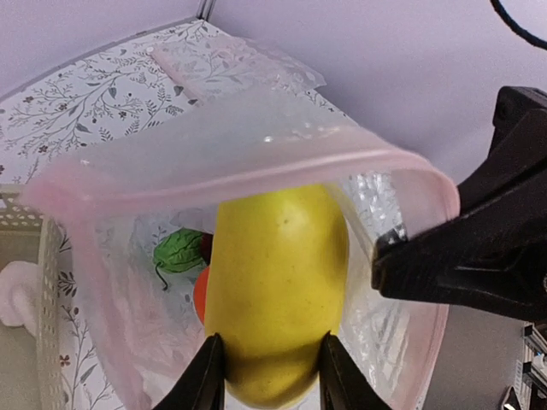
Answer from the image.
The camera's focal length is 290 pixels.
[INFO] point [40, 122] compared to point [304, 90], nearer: Point [40, 122].
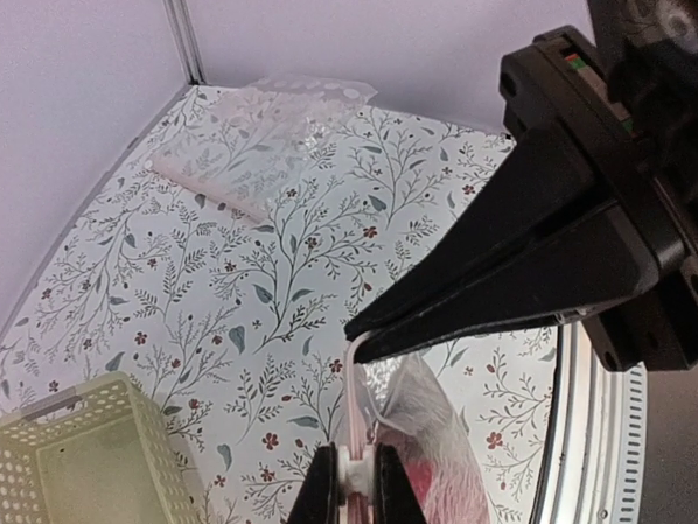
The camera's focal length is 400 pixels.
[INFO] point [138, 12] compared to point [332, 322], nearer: Point [332, 322].
